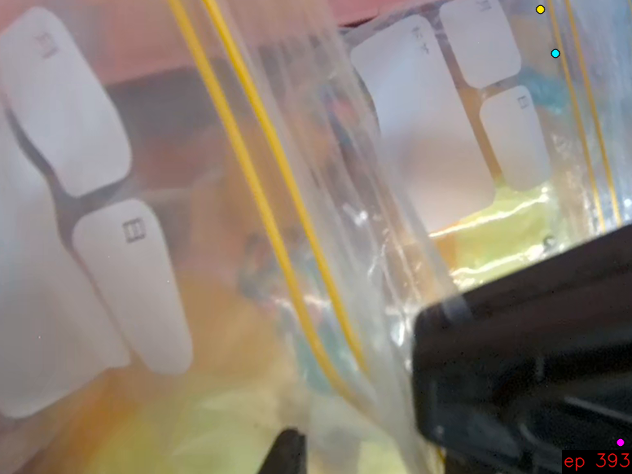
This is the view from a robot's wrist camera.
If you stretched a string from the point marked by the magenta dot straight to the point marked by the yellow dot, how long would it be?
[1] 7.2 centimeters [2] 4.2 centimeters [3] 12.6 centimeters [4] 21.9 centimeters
3
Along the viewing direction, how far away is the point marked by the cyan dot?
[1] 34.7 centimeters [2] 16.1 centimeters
2
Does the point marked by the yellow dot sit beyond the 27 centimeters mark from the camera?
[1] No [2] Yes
1
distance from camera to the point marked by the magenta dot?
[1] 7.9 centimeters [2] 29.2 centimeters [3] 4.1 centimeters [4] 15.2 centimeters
1
